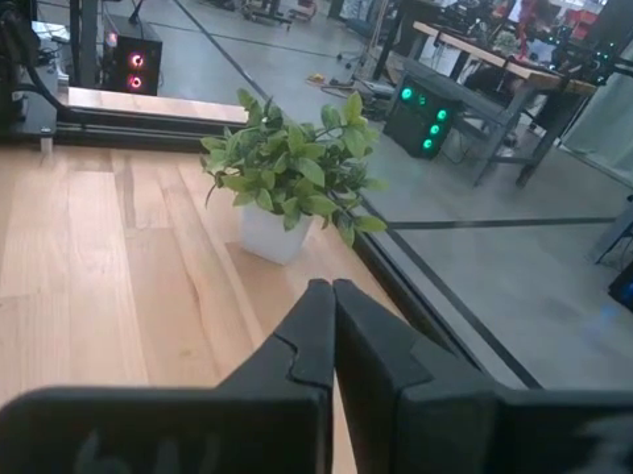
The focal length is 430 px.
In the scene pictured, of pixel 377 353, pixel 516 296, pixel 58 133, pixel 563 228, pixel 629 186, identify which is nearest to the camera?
pixel 377 353

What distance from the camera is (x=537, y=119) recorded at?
3.36 meters

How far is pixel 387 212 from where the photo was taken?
2.47m

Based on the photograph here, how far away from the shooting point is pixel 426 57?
3.83 metres

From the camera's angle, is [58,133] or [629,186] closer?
[58,133]

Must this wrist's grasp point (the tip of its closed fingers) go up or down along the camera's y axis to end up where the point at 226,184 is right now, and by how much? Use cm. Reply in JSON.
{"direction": "up", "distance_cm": 6.0}

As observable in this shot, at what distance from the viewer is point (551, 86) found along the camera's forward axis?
2.94 metres

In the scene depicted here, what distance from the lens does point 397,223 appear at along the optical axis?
2.40 metres

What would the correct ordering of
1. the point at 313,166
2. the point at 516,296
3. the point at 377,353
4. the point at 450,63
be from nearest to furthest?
the point at 377,353
the point at 313,166
the point at 516,296
the point at 450,63

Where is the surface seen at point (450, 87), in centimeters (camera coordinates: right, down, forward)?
(100.2, -113.1, 329.9)

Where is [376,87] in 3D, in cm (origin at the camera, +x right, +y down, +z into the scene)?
(55.5, -140.8, 406.3)

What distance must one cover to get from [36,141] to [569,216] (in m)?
3.54

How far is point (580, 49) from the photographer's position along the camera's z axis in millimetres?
2998

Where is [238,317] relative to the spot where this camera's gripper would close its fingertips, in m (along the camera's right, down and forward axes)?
(-0.067, 0.049, 0.239)

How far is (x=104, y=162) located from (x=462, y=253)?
2.13 metres

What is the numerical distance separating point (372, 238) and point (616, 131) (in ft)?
15.58

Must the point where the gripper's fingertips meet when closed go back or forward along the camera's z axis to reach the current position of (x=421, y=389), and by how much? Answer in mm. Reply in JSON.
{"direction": "back", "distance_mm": 50}

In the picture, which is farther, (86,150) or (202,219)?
(86,150)

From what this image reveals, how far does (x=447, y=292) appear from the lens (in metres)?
2.00

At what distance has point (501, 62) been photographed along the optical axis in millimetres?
2935

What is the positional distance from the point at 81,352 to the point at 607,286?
2.89m

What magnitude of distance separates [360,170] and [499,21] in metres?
3.56

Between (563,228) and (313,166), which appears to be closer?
(313,166)

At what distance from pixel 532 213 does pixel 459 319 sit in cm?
158.4

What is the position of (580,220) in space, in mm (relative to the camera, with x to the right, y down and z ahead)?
(1921, -121, 3265)

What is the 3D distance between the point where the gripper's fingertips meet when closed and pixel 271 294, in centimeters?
28.1

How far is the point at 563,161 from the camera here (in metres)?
4.41
